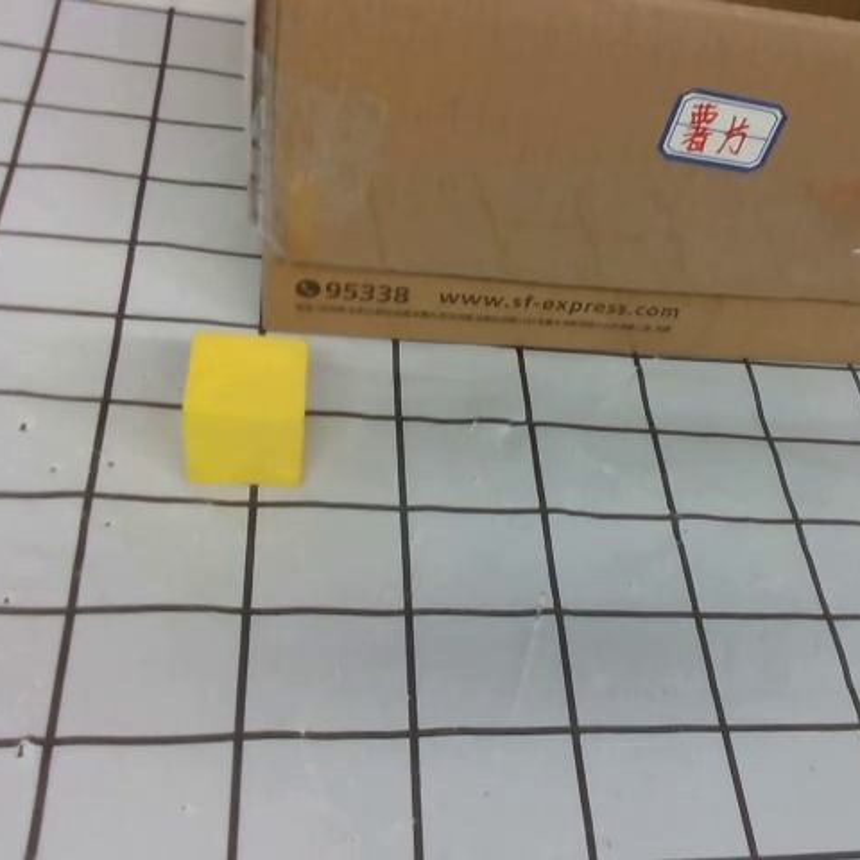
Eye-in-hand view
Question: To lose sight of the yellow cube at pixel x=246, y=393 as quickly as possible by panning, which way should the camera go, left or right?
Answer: right

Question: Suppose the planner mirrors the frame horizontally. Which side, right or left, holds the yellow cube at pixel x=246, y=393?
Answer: right

